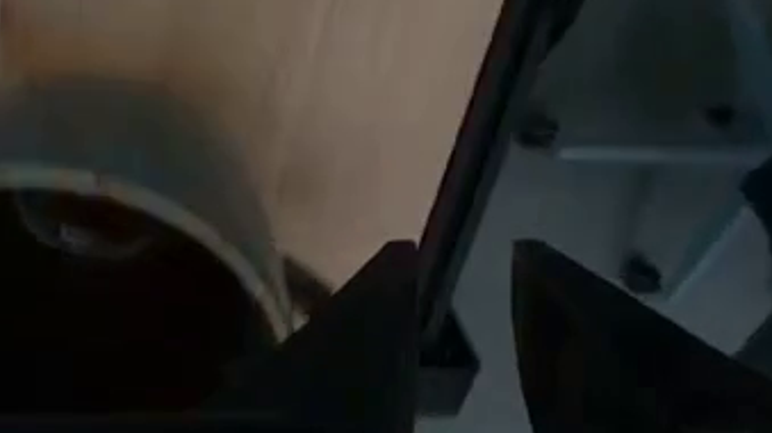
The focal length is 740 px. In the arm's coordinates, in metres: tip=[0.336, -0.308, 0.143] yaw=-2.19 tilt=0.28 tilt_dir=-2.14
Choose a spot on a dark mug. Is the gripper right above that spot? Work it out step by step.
Dark mug: at (17, 267)
Going straight down, the gripper lands at: (311, 63)
Gap right in the picture ≈ -0.096 m
Gap up in the picture ≈ -0.055 m
Picture right, in the arm's axes = (cos(yaw), sin(yaw)) = (cos(-2.19), sin(-2.19)) = (-0.580, -0.814)
Picture up, in the arm's axes = (-sin(yaw), cos(yaw)) = (0.814, -0.580)
Move = gap right × picture right + gap up × picture up = -0.096 × (-0.580, -0.814) + (-0.055) × (0.814, -0.580) = (0.011, 0.110) m
Goal = tip + move = (0.336, -0.308) + (0.011, 0.110) = (0.347, -0.198) m
Distance to move = √(0.011² + 0.110²) = 0.111 m
Lined up (within 0.02 m)? 0.111 ≥ 0.02, so no
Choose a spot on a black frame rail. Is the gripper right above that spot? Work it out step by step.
Black frame rail: at (504, 74)
Going straight down, the gripper lands at: (311, 63)
Gap right in the picture ≈ 0.070 m
Gap up in the picture ≈ -0.008 m
Picture right, in the arm's axes = (cos(yaw), sin(yaw)) = (cos(-2.19), sin(-2.19)) = (-0.580, -0.814)
Picture up, in the arm's axes = (-sin(yaw), cos(yaw)) = (0.814, -0.580)
Move = gap right × picture right + gap up × picture up = 0.070 × (-0.580, -0.814) + (-0.008) × (0.814, -0.580) = (-0.047, -0.052) m
Goal = tip + move = (0.336, -0.308) + (-0.047, -0.052) = (0.289, -0.360) m
Distance to move = √((-0.047)² + (-0.052)²) = 0.070 m
Lined up (within 0.02 m)? 0.070 ≥ 0.02, so no
